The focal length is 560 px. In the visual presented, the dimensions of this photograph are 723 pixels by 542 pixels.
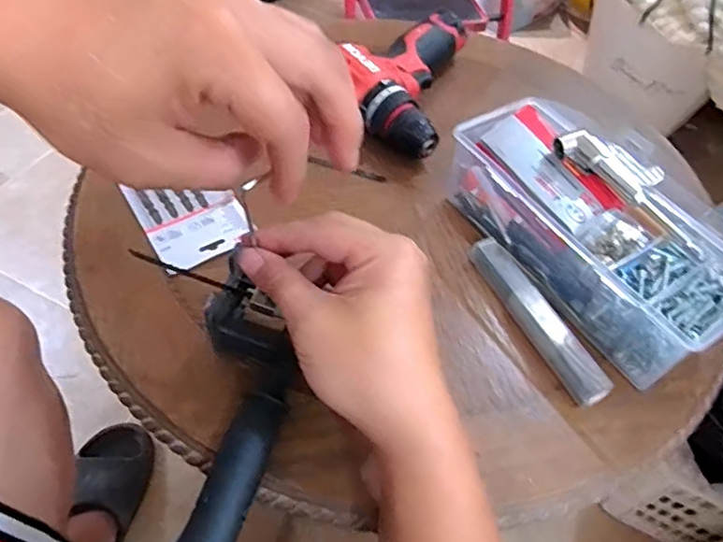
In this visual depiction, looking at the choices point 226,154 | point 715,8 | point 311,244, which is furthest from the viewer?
point 715,8

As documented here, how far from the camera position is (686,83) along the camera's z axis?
120.7 cm

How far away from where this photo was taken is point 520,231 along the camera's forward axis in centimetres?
44.6

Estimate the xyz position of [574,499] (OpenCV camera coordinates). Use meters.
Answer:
(0.137, 0.147, 0.359)

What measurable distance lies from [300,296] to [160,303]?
179 mm

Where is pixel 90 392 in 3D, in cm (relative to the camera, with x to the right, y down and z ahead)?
(-46.4, 20.9, 96.9)

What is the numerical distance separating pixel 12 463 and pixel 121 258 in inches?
7.76

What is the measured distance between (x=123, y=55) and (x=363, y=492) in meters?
0.271

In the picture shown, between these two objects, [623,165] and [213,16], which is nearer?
[213,16]

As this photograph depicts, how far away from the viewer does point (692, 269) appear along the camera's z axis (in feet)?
1.270

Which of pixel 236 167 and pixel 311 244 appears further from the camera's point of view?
pixel 311 244

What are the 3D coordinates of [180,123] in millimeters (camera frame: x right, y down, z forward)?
(-72, -58, 224)

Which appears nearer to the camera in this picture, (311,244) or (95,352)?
(311,244)

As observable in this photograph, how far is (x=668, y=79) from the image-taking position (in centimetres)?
122.1

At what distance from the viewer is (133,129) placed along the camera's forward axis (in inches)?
8.14

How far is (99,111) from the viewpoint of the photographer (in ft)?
0.662

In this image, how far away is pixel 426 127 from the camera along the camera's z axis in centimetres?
50.5

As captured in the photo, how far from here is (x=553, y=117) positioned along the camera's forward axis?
0.471 metres

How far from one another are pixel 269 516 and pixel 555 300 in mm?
634

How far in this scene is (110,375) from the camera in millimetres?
391

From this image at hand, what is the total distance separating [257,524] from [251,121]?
31.40 inches

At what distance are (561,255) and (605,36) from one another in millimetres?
1077

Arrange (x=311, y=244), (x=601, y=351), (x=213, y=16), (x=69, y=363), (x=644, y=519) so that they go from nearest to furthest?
(x=213, y=16) → (x=311, y=244) → (x=601, y=351) → (x=644, y=519) → (x=69, y=363)
